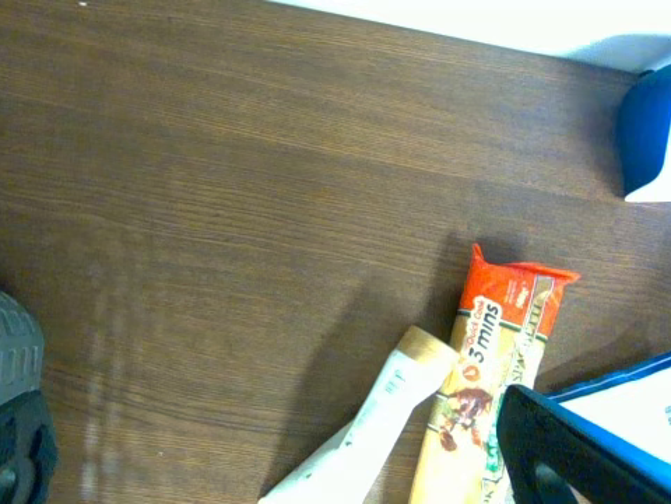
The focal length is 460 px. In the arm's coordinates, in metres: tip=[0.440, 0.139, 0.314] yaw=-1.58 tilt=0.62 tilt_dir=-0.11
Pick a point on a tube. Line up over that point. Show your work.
Tube: pixel (334, 476)
Where the gripper would land: (249, 344)
Error right in the picture ≈ 0.073 m
Error up in the picture ≈ -0.106 m
Picture right, in the arm's axes = (cos(yaw), sin(yaw)) = (cos(-1.58), sin(-1.58)) = (-0.009, -1.000)
Picture up, in the arm's axes = (-sin(yaw), cos(yaw)) = (1.000, -0.009)
Move = error right × picture right + error up × picture up = 0.073 × (-0.009, -1.000) + (-0.106) × (1.000, -0.009) = (-0.107, -0.072) m
New position = tip + move = (0.440, 0.139) + (-0.107, -0.072) = (0.333, 0.067) m
Distance to move = √((-0.107)² + (-0.072)²) = 0.129 m
Lined up already (within 0.02 m)? 0.129 ≥ 0.02, so no
